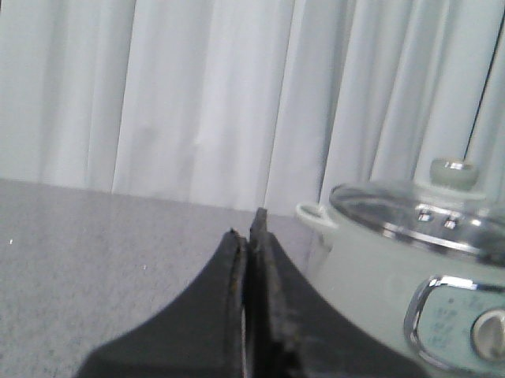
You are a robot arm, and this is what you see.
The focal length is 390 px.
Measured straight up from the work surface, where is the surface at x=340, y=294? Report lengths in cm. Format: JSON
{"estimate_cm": 6.0}
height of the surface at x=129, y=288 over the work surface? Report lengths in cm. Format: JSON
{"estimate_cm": 0.0}
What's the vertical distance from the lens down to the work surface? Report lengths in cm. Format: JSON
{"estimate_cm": 22.6}
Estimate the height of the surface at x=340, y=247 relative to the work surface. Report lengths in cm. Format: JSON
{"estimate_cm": 10.2}
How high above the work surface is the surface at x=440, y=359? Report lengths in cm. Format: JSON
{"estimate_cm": 4.7}
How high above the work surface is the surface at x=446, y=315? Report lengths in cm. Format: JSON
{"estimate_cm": 8.4}
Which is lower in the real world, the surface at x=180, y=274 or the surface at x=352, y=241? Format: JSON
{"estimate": "surface at x=180, y=274"}
